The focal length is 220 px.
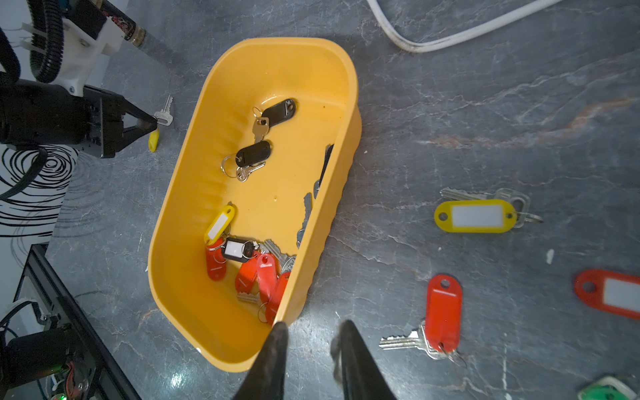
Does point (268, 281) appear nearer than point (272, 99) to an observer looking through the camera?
Yes

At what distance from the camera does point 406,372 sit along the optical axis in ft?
0.55

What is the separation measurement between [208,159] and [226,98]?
6.2cm

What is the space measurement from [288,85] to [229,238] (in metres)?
0.17

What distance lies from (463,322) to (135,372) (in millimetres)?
400

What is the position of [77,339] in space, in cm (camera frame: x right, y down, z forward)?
(-37.6, 20.8, 35.5)

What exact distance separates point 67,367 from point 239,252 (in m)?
0.38

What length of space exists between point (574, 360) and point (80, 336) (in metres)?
0.58

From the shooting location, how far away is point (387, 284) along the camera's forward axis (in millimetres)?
183

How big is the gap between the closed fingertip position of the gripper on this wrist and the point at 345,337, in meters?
0.02

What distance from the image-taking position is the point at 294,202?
0.23 m

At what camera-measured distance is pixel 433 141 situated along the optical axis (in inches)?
7.24

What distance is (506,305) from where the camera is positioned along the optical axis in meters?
0.15

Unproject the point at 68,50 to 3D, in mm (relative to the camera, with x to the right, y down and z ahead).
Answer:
(-241, -136, 219)

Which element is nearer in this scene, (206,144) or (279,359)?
(279,359)

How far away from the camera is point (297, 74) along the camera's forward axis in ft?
0.71

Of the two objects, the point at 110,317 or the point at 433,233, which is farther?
the point at 110,317

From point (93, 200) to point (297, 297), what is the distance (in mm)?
485

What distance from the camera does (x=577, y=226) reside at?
14.1 centimetres

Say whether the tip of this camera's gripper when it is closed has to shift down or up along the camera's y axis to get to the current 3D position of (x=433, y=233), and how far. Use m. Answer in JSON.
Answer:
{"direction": "up", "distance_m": 0.025}

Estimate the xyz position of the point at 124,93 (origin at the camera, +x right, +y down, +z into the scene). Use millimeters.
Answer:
(-373, -192, 440)

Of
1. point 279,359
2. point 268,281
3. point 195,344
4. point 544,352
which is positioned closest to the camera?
point 279,359

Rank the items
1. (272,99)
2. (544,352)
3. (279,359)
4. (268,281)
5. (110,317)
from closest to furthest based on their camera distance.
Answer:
(279,359) → (544,352) → (268,281) → (272,99) → (110,317)

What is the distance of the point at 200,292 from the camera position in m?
0.23

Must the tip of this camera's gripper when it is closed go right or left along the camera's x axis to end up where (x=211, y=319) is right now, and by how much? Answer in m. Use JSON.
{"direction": "left", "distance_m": 0.095}

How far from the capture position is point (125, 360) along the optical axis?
315 millimetres

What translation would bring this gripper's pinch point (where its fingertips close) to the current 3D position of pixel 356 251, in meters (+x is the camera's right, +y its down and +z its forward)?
(0.037, -0.007, 0.102)
